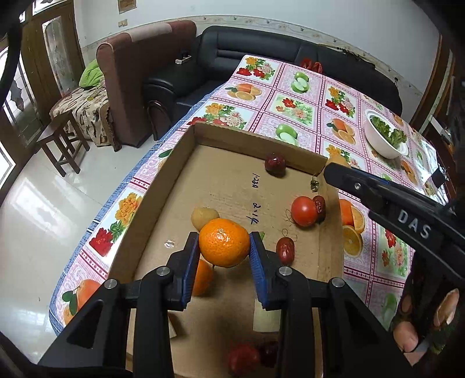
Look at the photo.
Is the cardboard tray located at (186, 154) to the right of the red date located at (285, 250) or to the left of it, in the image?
left
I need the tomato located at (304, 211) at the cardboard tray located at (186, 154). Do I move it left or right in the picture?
left
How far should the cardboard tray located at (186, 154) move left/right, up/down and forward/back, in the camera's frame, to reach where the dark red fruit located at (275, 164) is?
right: 11.8 cm, down: 1.5 cm, back: 1.2 cm
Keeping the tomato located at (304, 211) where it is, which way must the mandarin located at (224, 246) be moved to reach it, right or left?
right
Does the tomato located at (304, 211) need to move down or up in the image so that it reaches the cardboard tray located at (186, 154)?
up
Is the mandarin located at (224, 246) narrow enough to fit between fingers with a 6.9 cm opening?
yes
